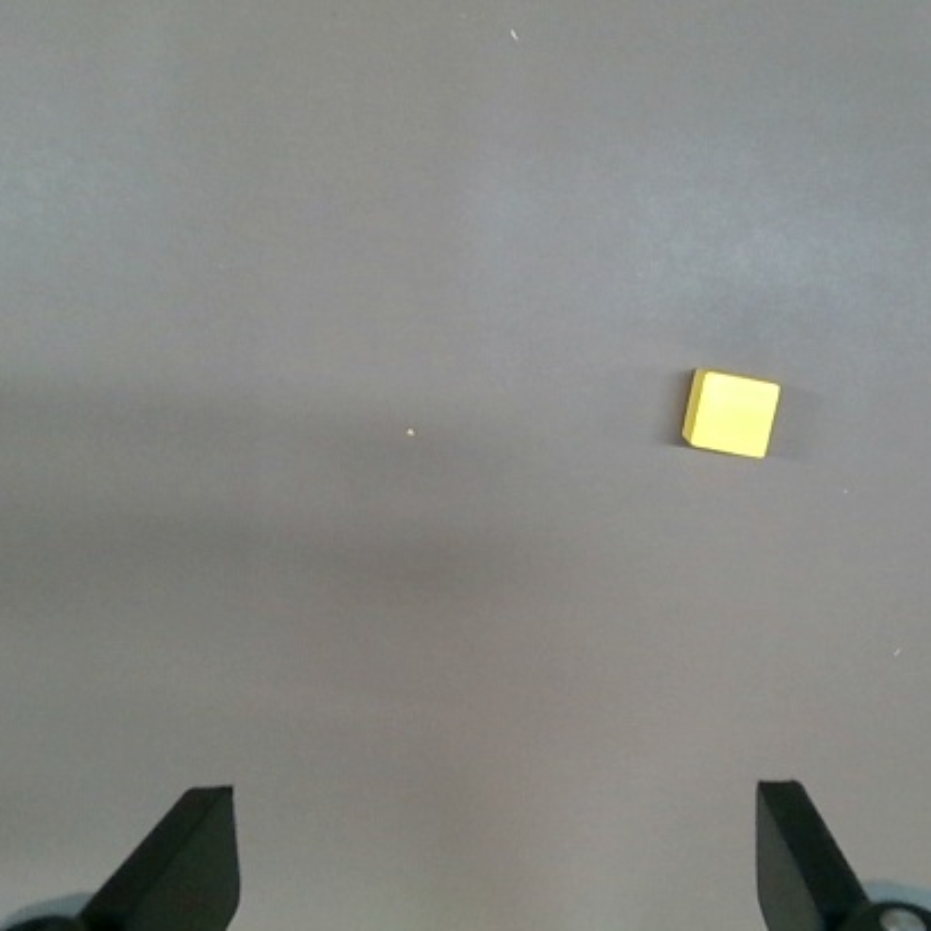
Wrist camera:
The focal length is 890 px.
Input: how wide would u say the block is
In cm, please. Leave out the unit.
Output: 5.9
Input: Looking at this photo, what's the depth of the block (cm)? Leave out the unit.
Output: 57.7
